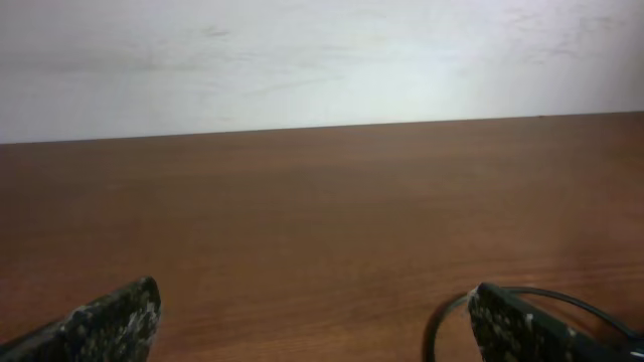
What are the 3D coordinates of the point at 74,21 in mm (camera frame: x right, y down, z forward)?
(-370, -239, 483)

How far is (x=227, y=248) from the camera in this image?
1.152 ft

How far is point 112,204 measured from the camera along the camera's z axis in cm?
41.6

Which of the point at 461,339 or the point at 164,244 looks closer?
the point at 461,339

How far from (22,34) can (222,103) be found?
0.29 metres

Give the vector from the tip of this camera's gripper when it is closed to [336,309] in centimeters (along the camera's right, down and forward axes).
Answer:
(1.3, 7.9, 19.4)

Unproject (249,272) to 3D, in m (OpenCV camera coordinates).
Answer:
(-0.073, 0.090, 0.324)

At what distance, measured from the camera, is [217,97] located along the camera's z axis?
0.58 metres

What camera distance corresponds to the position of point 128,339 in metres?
0.08

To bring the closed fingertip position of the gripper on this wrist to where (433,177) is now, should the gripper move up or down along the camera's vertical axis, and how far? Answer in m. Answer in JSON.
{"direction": "up", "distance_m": 0.040}

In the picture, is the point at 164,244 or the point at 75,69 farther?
the point at 75,69

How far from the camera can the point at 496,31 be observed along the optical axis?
597 mm

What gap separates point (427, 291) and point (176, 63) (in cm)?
50.8

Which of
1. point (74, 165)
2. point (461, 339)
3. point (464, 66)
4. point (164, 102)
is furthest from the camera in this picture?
point (464, 66)

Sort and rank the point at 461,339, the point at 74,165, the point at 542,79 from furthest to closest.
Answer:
the point at 542,79 > the point at 74,165 > the point at 461,339

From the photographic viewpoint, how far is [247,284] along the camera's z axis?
0.31 m

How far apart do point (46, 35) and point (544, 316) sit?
0.67 meters

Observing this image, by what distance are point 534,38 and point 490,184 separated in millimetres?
353

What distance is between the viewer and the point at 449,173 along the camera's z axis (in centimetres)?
49.6

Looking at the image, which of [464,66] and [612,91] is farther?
[612,91]

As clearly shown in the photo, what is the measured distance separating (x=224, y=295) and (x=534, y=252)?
0.33 metres

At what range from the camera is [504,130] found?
641mm

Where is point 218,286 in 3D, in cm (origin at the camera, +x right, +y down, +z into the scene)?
(-9.8, 9.9, 30.9)

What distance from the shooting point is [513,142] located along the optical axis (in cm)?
59.1

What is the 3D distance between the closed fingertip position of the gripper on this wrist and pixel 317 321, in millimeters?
202

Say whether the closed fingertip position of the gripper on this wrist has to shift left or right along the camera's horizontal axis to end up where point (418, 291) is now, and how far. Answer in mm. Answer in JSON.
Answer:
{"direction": "right", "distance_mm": 90}

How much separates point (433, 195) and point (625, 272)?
0.21 m
